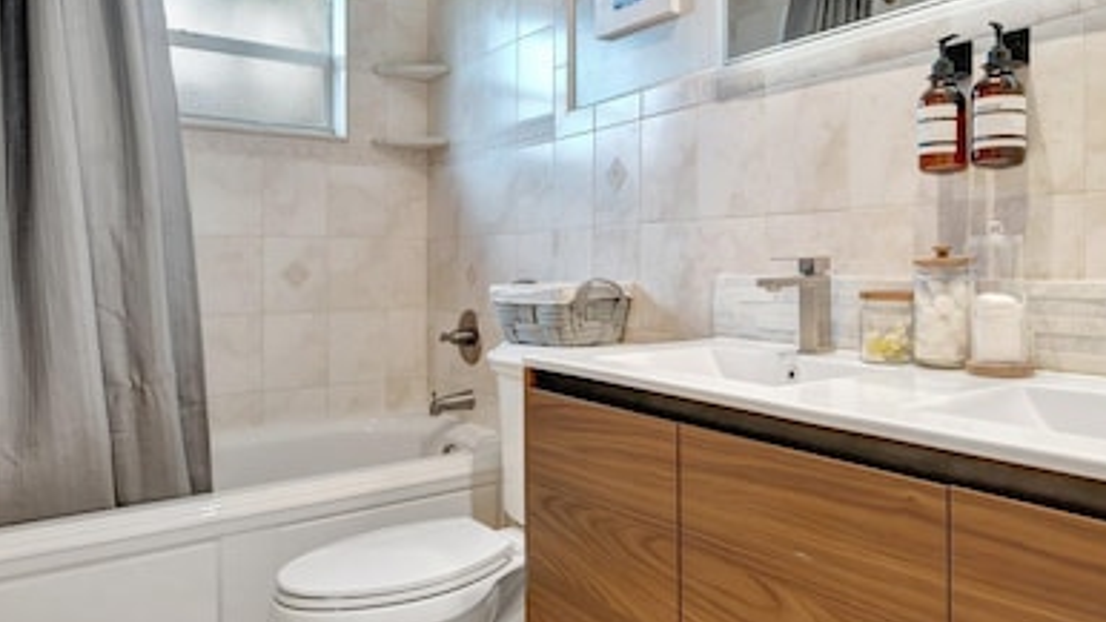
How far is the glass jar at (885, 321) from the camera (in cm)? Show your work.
Opposite edges: (885, 288), (885, 364)
Physical size ≈ 12.6 cm
Apparent size = 364 - 288 = 76 px
Focal length ≈ 780 px
Depth = focal length × physical size / apparent size = 780 × 12.6 / 76 = 129.3 cm
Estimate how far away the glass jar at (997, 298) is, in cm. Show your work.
Opposite edges: (1001, 221), (997, 376)
Physical size ≈ 22.2 cm
Apparent size = √((1001 - 997)² + (376 - 221)²) = 155 px
Depth = focal length × physical size / apparent size = 780 × 22.2 / 155 = 111.7 cm
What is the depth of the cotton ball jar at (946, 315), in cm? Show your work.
Opposite edges: (942, 247), (940, 368)
Physical size ≈ 18.8 cm
Apparent size = √((942 - 940)² + (368 - 247)²) = 121 px
Depth = focal length × physical size / apparent size = 780 × 18.8 / 121 = 121.2 cm
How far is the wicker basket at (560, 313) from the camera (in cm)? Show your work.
Opposite edges: (495, 317), (630, 310)
Physical size ≈ 32.6 cm
Apparent size = √((630 - 495)² + (317 - 310)²) = 135 px
Depth = focal length × physical size / apparent size = 780 × 32.6 / 135 = 188.4 cm
